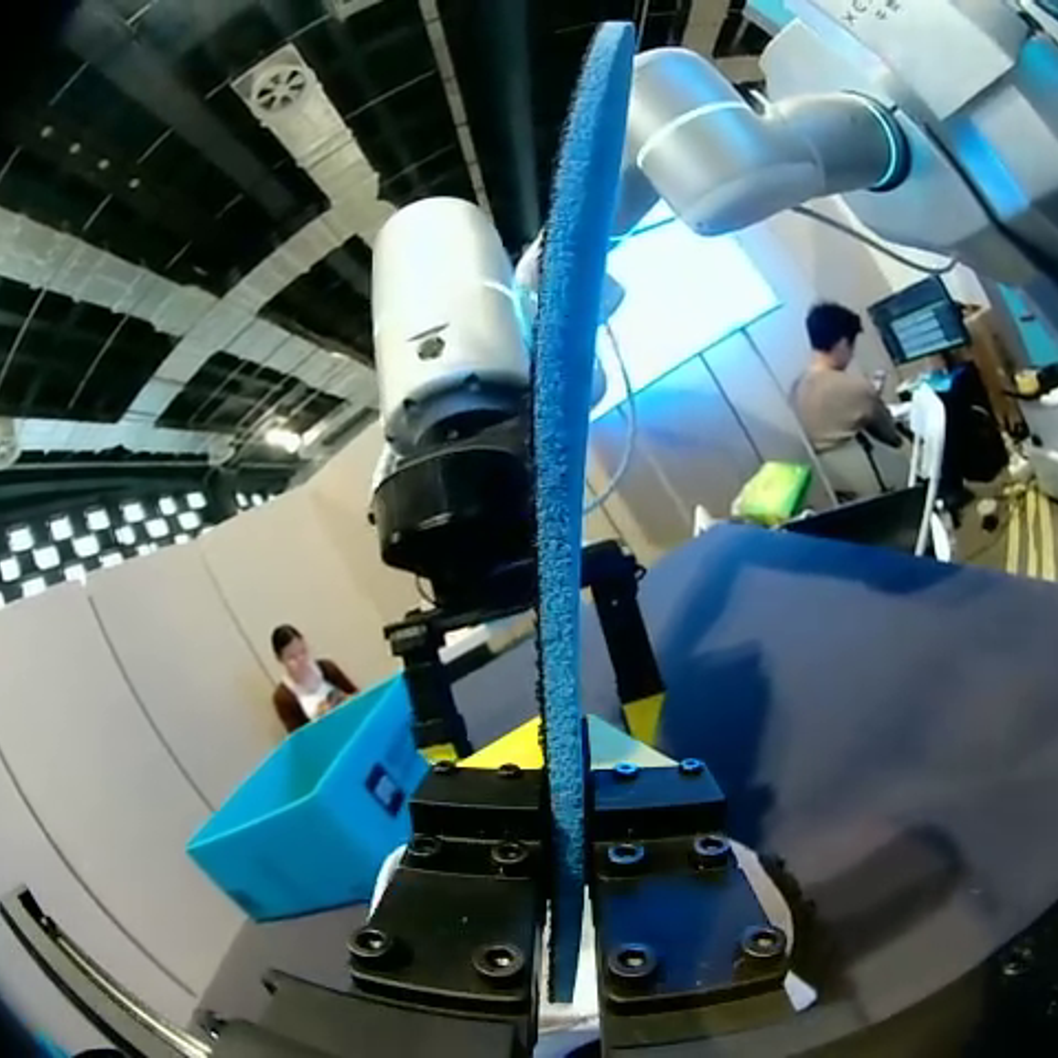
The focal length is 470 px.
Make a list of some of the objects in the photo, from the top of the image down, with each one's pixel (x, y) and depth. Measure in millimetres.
- computer monitor: [918, 320]; 1628 mm
- white chair: [926, 417]; 803 mm
- blue plastic bin: [314, 827]; 342 mm

